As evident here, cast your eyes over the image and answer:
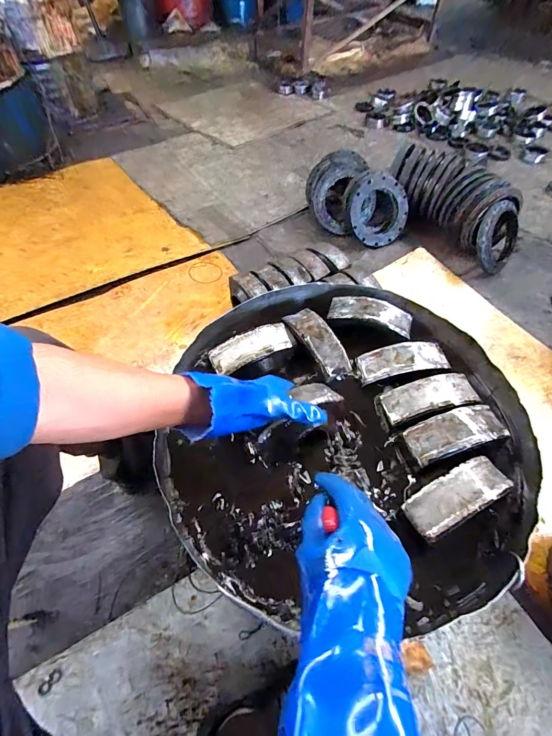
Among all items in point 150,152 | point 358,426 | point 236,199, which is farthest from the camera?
point 150,152

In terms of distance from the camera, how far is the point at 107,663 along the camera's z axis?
65.8 centimetres

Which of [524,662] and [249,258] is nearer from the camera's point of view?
[524,662]

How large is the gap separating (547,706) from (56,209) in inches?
83.77

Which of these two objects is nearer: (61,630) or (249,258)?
(61,630)

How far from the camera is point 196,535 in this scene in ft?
1.632

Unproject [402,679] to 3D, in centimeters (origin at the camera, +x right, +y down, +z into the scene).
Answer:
(8.3, 20.4, 22.8)

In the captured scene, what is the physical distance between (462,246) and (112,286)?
1324 millimetres

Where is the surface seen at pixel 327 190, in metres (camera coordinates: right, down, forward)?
(0.204, -0.702, 1.375)

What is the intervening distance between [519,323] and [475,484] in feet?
3.192

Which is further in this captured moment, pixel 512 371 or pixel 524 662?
pixel 512 371

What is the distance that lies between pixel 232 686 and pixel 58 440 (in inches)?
24.07

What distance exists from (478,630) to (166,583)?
64.2cm

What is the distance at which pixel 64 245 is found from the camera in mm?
1397

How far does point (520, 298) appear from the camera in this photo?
4.094ft

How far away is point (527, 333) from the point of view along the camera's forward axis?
3.828 feet

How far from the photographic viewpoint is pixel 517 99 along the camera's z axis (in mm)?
1999

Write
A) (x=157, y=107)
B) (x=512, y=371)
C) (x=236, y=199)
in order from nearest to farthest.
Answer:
(x=512, y=371) < (x=236, y=199) < (x=157, y=107)

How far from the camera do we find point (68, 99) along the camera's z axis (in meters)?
1.680

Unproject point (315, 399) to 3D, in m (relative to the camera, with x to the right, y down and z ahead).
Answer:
(0.064, 0.050, 0.554)

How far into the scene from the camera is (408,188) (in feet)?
4.550

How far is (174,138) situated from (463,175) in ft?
4.752

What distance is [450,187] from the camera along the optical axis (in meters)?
1.318
